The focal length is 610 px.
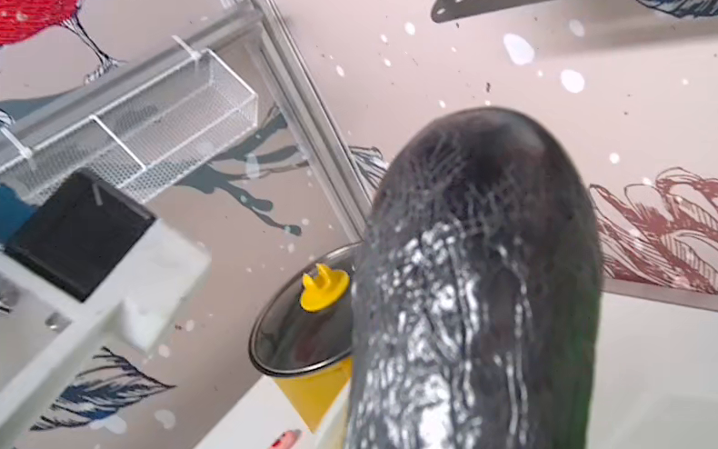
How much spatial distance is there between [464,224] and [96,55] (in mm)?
714

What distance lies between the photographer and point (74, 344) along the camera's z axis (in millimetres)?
174

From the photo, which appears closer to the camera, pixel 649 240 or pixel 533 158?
pixel 533 158

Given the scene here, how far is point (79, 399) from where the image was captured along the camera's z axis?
0.730 m

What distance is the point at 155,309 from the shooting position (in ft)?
0.606

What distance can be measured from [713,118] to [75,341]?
487mm

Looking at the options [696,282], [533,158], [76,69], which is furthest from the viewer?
[76,69]

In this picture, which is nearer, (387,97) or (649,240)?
(649,240)

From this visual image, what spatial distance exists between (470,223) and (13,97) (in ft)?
2.281

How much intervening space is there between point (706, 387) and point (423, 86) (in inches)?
16.18

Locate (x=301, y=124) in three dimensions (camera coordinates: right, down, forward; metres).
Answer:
(-0.069, -0.128, 0.851)

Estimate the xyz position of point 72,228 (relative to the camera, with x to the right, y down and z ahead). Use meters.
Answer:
(-0.076, 0.001, 0.185)

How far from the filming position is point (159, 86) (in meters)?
0.696

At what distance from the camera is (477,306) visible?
80 mm

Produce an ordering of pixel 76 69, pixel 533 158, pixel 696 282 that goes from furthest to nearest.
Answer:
pixel 76 69 > pixel 696 282 > pixel 533 158

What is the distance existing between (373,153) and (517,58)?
291 millimetres

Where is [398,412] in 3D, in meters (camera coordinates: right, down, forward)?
(0.006, 0.023, 0.083)

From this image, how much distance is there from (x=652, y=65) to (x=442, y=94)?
24.8 cm

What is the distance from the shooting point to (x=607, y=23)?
491mm

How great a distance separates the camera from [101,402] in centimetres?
74.2

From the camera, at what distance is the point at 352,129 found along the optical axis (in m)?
0.830

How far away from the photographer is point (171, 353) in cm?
78.5
